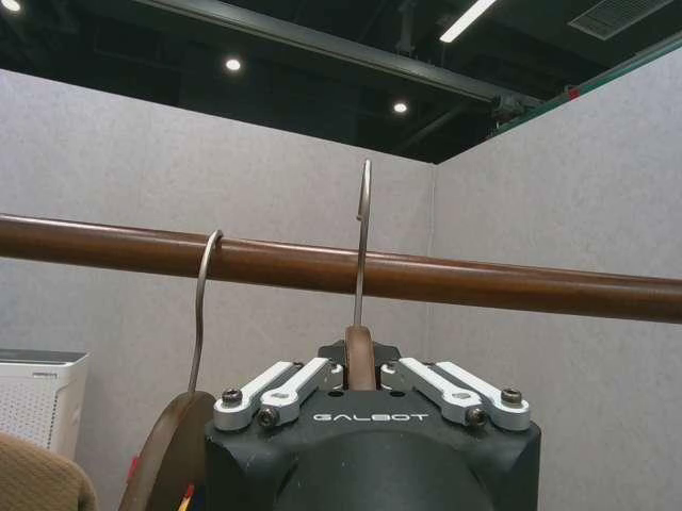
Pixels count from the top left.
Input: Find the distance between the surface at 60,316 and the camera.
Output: 177 cm
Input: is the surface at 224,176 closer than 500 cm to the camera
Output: yes
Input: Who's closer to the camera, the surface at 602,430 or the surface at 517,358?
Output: the surface at 602,430
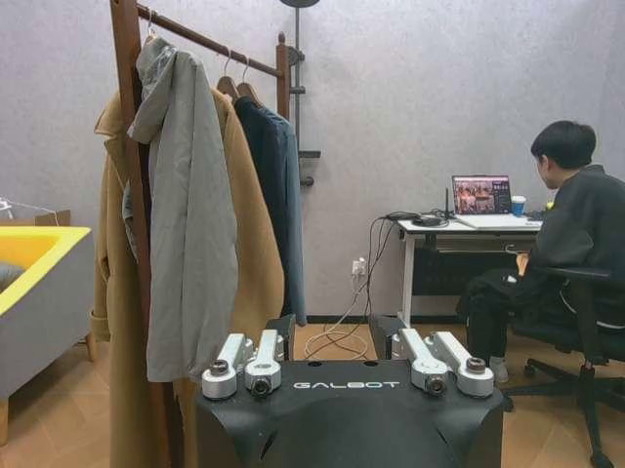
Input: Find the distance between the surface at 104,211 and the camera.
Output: 87 cm
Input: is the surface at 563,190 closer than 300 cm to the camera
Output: yes
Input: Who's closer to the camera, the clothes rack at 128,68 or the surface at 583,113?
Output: the clothes rack at 128,68
